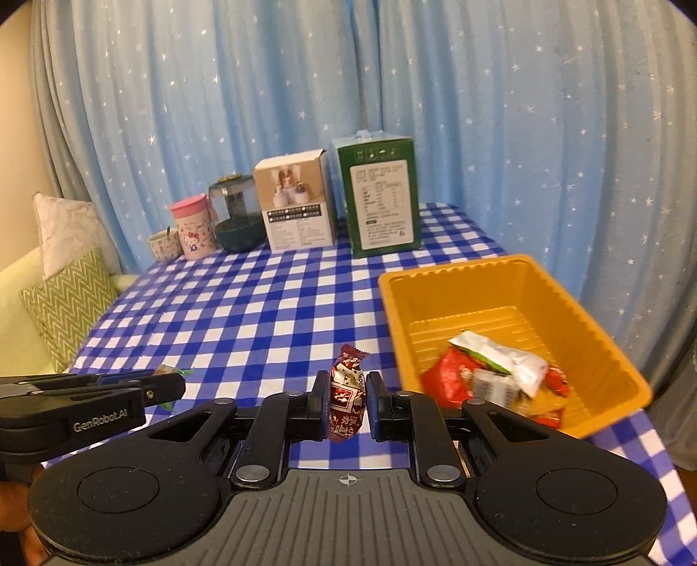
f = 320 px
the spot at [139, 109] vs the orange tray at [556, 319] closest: the orange tray at [556, 319]
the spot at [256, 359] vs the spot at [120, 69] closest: the spot at [256, 359]
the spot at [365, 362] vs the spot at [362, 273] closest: the spot at [365, 362]
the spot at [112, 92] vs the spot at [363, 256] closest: the spot at [363, 256]
